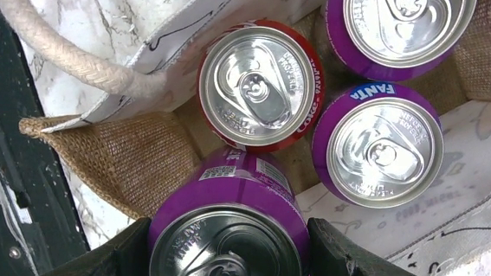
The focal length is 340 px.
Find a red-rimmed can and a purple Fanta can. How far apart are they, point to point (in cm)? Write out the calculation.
Red-rimmed can: at (260, 75), depth ≈ 15.6 cm
Purple Fanta can: at (395, 23), depth ≈ 14.5 cm
Difference in the image plane ≈ 6.1 cm
Depth difference = 15.6 - 14.5 = 1.1 cm
Straight-line distance = √(difference in the image plane² + depth difference²) = √(6.1² + 1.1²) = 6.2 cm
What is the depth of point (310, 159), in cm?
27.9
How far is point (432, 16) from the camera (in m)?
0.142
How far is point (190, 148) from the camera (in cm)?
26.1
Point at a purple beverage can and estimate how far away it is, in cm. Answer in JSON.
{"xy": [229, 238], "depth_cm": 11.4}
